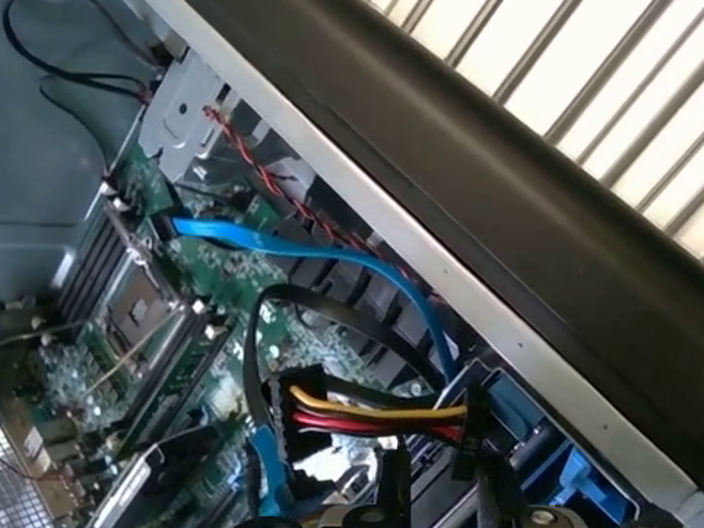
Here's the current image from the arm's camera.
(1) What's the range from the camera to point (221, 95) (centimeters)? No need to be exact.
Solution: Roughly 30 centimeters.
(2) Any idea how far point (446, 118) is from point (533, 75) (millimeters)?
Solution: Roughly 181 millimeters.
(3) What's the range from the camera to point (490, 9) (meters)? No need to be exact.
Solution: Roughly 0.32 meters.
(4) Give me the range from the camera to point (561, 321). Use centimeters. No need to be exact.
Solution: Roughly 14 centimeters.
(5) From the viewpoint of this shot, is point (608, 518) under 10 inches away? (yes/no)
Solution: Yes.
